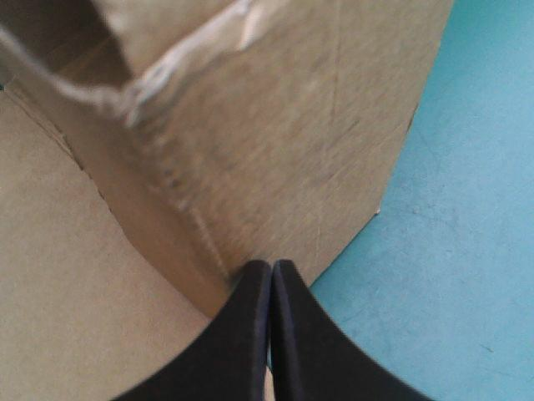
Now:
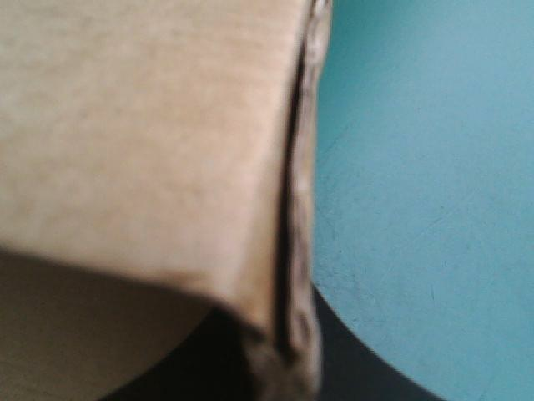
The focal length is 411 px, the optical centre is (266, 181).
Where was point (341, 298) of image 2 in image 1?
[436, 233]
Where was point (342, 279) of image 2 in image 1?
[440, 216]
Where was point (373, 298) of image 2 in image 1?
[471, 239]
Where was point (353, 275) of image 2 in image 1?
[453, 214]
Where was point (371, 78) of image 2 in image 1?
[510, 15]
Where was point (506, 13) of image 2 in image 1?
out of view
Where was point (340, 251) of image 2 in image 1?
[443, 190]
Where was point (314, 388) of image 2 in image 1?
on the gripper
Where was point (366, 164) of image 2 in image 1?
[488, 106]
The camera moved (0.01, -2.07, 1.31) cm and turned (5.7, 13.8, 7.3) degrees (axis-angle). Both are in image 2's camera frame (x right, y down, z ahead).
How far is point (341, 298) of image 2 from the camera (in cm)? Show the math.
Match in image 1: (436, 233)
Lens distortion: small
Corrected for the turn = (436, 233) rotated by (-5.7, -13.8, -7.3) degrees = (338, 255)
Shift in y = 255 - 298 = -43 px
Pixels from centre = 255 - 181 = 74 px
Depth = (focal length * move down - pixels from centre * move ahead) / shift = (411 * (-2.07) - 74 * 1.31) / (-43) = (-850.77 - 96.94) / (-43) = -947.71 / (-43) = 22.0 cm
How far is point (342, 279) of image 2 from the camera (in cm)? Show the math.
Match in image 1: (440, 216)
Lens distortion: small
Corrected for the turn = (440, 216) rotated by (-5.7, -13.8, -7.3) degrees = (339, 239)
Shift in y = 239 - 279 = -40 px
Pixels from centre = 239 - 181 = 58 px
Depth = (focal length * move down - pixels from centre * move ahead) / shift = (411 * (-2.07) - 58 * 1.31) / (-40) = (-850.77 - 75.98) / (-40) = -926.75 / (-40) = 23.2 cm
